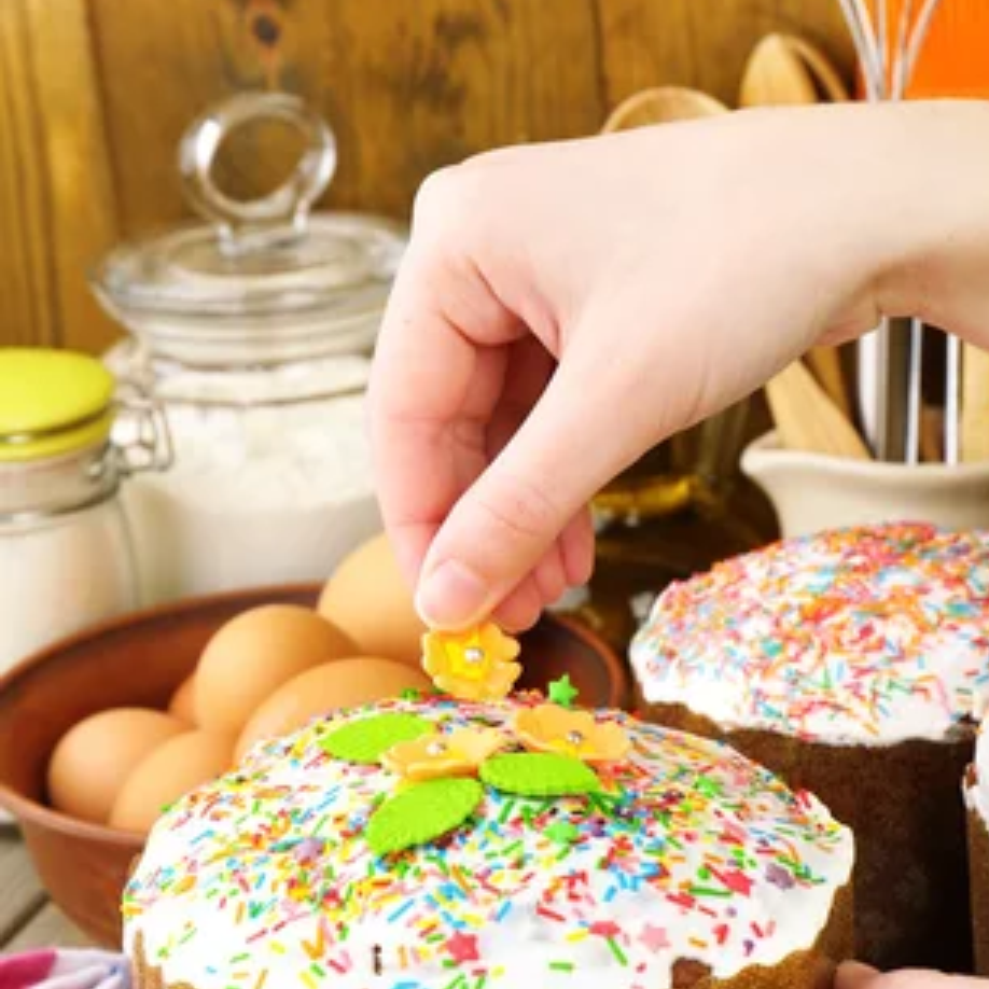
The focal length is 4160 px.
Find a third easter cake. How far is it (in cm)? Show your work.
Pixel: (861, 693)
Edge pixels: (796, 538), (967, 961)
Apparent size = √((967 − 796)² + (961 − 538)²) = 456 px
Actual size ≈ 11.5 cm
Depth = focal length × actual size ÷ apparent size = 4160 × 11.5 ÷ 456 = 104.9 cm
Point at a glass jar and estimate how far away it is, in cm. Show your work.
Pixel: (250, 366)
Edge pixels: (244, 586), (263, 95)
Apparent size = √((263 − 244)² + (586 − 95)²) = 491 px
Actual size ≈ 15.3 cm
Depth = focal length × actual size ÷ apparent size = 4160 × 15.3 ÷ 491 = 129.6 cm
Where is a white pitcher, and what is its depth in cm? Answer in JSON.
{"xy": [967, 492], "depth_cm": 118.1}
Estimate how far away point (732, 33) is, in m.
1.32
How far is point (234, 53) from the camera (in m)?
1.36
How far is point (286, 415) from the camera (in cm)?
129.3
